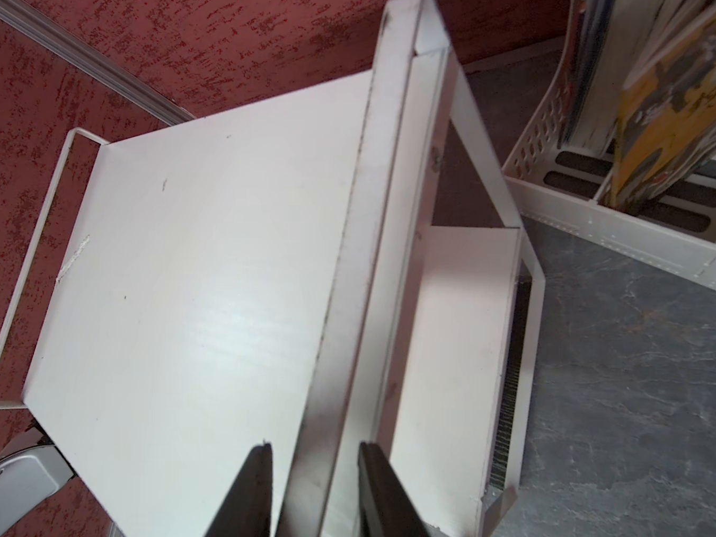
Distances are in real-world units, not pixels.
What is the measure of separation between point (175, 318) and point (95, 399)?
0.258 ft

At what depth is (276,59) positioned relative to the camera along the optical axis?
58.0cm

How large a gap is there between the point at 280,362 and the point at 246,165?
91 mm

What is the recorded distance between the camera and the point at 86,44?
585 millimetres

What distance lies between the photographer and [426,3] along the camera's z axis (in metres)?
0.108

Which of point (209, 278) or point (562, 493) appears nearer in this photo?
point (209, 278)

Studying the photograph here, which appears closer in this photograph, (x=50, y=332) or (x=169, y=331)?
(x=169, y=331)

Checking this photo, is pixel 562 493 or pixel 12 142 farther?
pixel 12 142

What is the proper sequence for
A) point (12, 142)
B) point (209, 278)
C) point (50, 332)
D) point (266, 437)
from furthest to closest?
point (12, 142) > point (50, 332) > point (209, 278) > point (266, 437)

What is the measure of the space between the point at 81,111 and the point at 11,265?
0.291m

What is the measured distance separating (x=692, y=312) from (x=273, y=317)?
1.278ft

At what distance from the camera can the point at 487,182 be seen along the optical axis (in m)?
0.212

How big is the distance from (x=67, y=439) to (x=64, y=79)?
0.678m

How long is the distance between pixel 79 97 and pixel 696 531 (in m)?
0.971

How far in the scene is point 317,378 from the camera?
9.3 cm

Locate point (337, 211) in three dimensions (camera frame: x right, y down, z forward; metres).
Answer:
(-0.009, -0.020, 0.133)

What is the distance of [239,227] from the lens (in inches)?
6.23

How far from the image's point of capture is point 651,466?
343mm

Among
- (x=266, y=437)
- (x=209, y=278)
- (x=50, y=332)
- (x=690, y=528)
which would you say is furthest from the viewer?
(x=690, y=528)

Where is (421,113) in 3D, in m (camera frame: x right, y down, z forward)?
(0.020, -0.047, 0.120)

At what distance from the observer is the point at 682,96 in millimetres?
241

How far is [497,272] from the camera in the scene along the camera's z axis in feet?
0.886

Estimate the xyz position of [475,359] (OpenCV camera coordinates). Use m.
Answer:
(0.079, 0.059, 0.264)
